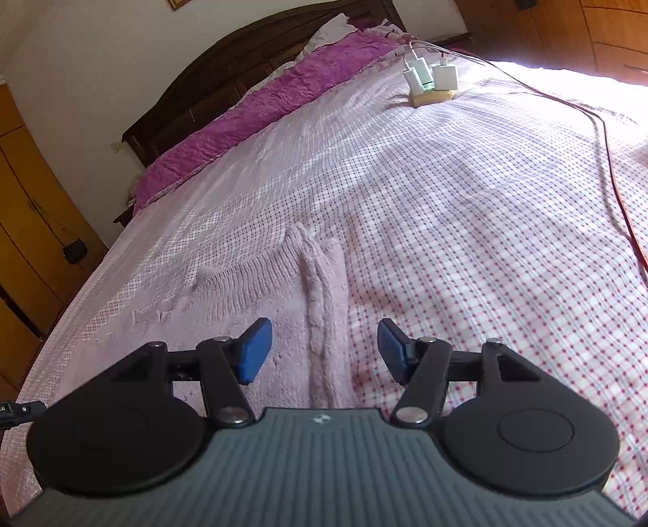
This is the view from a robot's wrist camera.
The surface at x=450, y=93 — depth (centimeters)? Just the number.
54.4
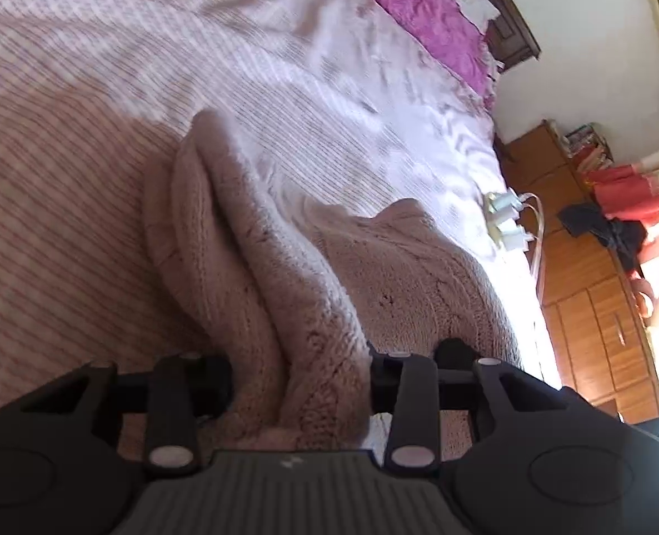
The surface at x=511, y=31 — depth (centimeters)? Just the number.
180.6
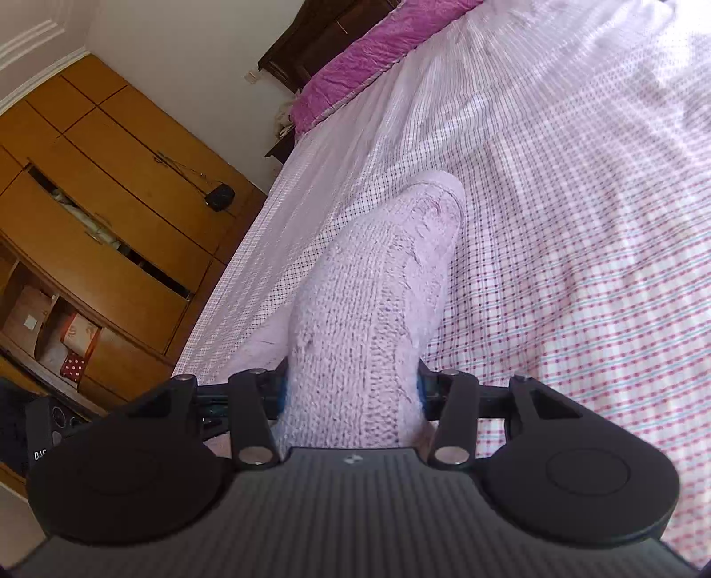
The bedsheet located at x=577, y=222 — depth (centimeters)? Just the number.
19.5
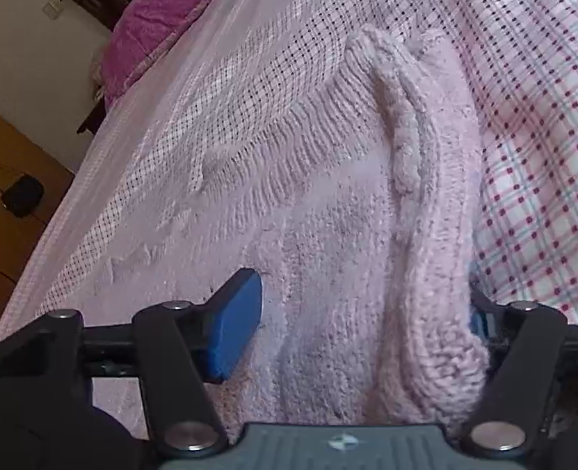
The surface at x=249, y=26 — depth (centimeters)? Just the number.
63.4
